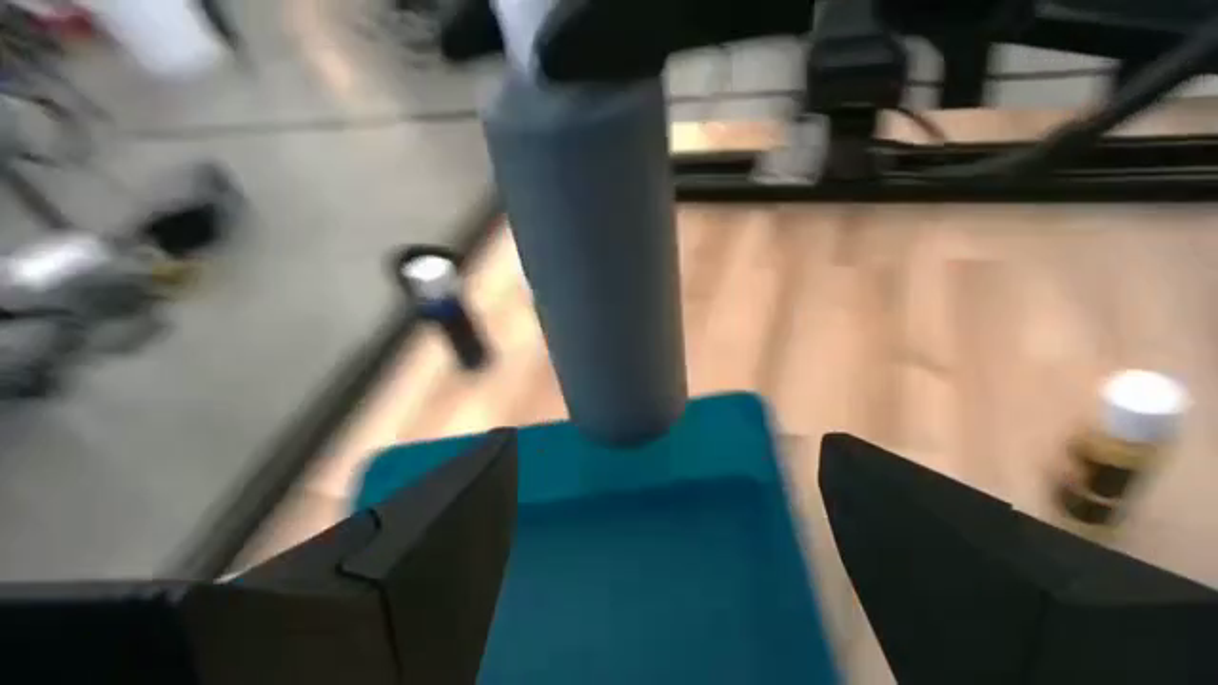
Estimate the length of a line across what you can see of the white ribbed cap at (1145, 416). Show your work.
Physical size: about 3.1 cm
Endpoints: (1145, 371), (1145, 442)
Apparent size = 442 - 371 = 71 px
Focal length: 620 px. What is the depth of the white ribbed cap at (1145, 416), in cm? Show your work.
Distance from the camera = focal length * physical size / apparent size = 620 * 3.1 / 71 = 27.1 cm
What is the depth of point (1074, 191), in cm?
50.9
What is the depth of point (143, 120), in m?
4.483
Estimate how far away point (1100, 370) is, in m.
0.393
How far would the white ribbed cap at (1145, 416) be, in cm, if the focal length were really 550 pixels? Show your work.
Distance from the camera = focal length * physical size / apparent size = 550 * 3.1 / 71 = 24.0 cm
